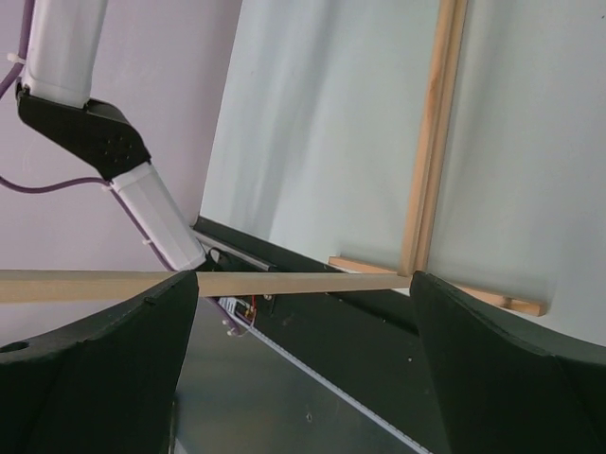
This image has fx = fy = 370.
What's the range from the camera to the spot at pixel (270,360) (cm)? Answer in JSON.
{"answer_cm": 64.2}
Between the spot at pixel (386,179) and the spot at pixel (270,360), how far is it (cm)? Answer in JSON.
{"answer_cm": 37.0}
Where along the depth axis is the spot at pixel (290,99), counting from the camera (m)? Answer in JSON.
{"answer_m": 0.671}
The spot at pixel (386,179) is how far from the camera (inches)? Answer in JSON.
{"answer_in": 19.8}
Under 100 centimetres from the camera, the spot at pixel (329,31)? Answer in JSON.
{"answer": true}
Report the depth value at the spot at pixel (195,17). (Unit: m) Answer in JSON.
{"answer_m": 0.845}
